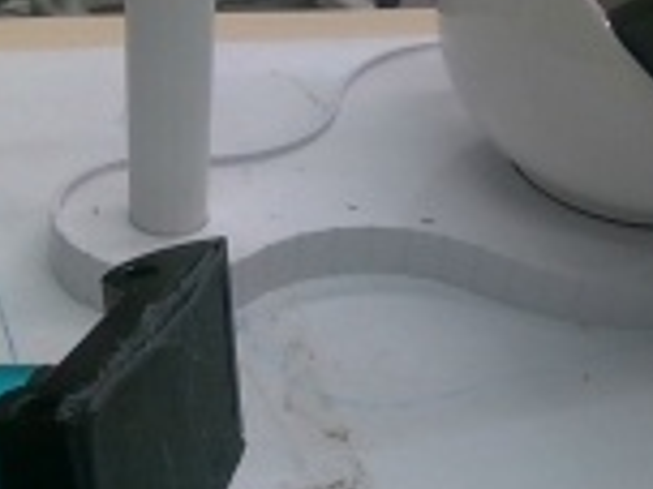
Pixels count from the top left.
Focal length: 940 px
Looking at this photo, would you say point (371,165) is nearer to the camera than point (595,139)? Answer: No.
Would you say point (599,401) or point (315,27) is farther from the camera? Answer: Point (315,27) is further away.
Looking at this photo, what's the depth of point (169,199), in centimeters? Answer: Close to 24.9 centimetres.
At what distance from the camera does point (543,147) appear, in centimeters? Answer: Approximately 26.1 centimetres.
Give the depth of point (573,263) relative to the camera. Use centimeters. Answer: I'd estimate 26.3 centimetres.
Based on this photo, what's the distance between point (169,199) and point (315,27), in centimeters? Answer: The distance is about 19.4 centimetres.
